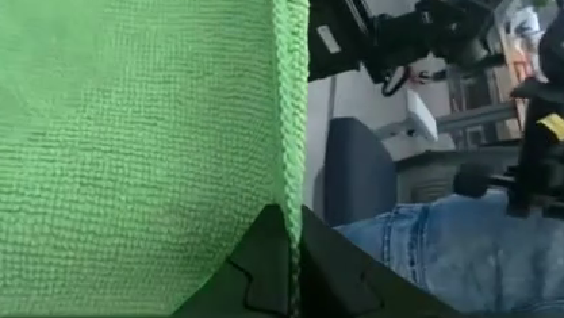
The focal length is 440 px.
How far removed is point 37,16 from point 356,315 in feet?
0.449

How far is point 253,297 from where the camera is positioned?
6.3 centimetres

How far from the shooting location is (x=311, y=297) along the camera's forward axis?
81 mm

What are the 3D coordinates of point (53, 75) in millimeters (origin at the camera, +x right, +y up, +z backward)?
(-71, 26, -130)

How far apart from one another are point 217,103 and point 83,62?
0.148 feet

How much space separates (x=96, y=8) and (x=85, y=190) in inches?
2.62

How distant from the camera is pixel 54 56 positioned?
5.24 inches

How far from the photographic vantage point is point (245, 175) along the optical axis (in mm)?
125

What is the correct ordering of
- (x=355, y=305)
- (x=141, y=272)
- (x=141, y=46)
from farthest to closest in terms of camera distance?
(x=141, y=46) > (x=141, y=272) > (x=355, y=305)

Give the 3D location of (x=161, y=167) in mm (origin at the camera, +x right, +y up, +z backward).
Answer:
(-35, -2, -123)

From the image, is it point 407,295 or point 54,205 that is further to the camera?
point 54,205

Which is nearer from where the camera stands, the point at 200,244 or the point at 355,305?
the point at 355,305

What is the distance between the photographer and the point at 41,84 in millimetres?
128

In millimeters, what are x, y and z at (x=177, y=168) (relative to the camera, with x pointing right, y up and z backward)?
(-30, -3, -124)

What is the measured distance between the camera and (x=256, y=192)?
124mm

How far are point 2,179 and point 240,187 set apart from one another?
0.064m

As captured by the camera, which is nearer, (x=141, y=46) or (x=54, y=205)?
(x=54, y=205)

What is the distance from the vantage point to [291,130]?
10.2 cm

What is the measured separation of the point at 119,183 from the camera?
117 millimetres

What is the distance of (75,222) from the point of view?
0.364 ft

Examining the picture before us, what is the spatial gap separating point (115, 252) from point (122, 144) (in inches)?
1.20

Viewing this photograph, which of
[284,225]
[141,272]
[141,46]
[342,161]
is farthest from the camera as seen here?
[342,161]
